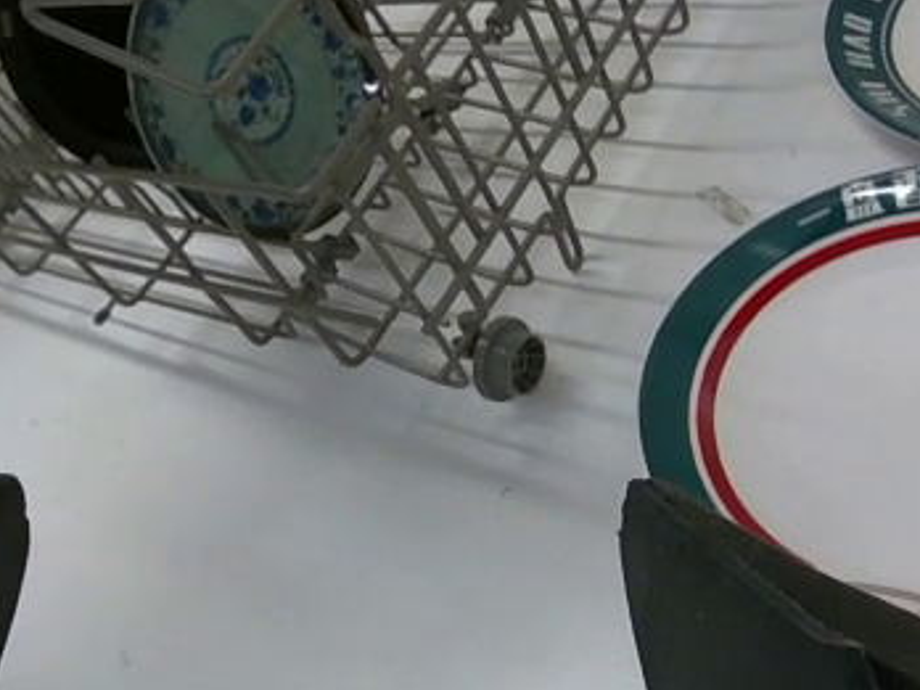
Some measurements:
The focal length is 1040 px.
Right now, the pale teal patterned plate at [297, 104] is 39.8 cm from the gripper tips.
